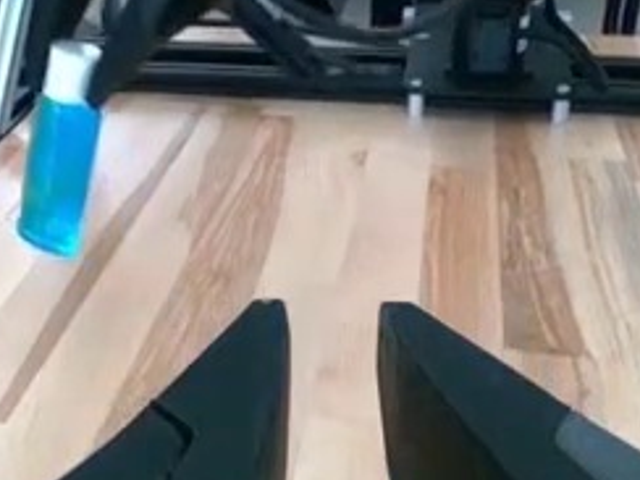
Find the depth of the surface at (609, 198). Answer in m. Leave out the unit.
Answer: 0.552
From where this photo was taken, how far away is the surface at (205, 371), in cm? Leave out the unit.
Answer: 8.3
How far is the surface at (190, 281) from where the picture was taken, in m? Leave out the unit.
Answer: 0.476
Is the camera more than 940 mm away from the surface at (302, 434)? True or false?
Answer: False
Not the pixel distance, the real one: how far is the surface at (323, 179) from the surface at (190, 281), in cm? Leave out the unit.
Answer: 13.9
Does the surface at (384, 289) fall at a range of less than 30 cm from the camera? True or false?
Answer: False
